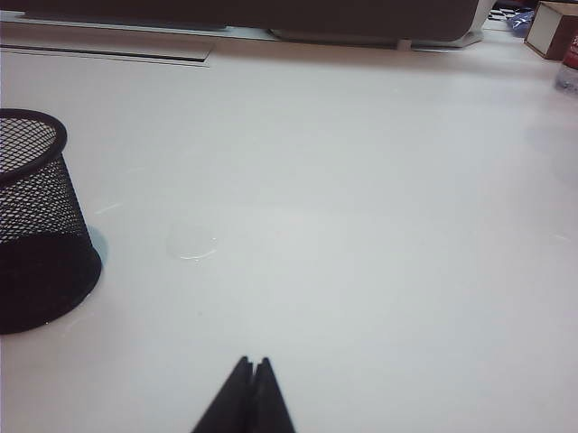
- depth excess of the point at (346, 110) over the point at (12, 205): 0.304 m.
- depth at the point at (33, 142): 0.234 m.
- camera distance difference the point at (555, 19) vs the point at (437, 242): 0.389 m.
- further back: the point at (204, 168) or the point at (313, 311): The point at (204, 168).
